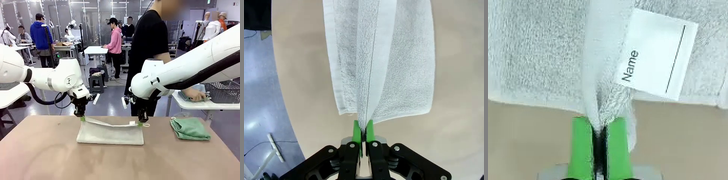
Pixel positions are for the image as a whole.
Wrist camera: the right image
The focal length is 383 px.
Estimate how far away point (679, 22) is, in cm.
22.6
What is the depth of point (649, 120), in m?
0.248
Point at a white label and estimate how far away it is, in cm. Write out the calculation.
Pixel: (657, 57)
Edges: (645, 92), (666, 16)
Span in the image = √((666 - 645)² + (92 - 16)²) = 79 px
Actual span ≈ 4.9 cm
Distance = focal length × actual span / span in the image = 383 × 4.9 / 79 = 23.8 cm
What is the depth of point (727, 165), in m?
0.264
